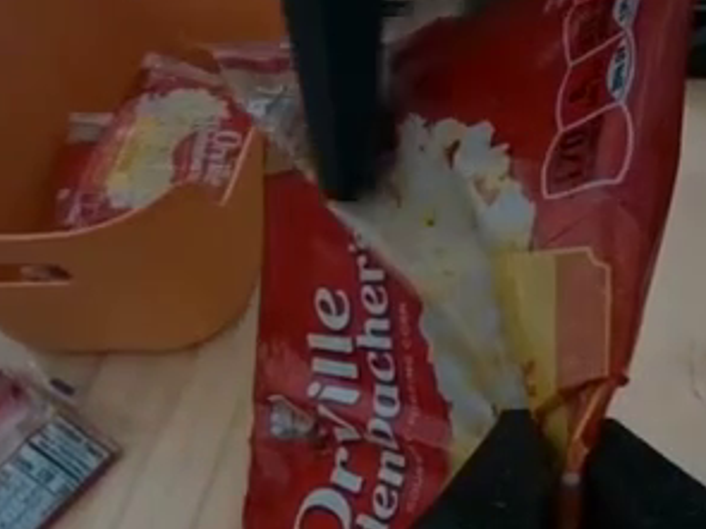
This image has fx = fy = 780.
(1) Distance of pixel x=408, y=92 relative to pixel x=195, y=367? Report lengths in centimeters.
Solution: Approximately 35.1 cm
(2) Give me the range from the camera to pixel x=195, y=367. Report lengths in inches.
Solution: Approximately 18.2 in
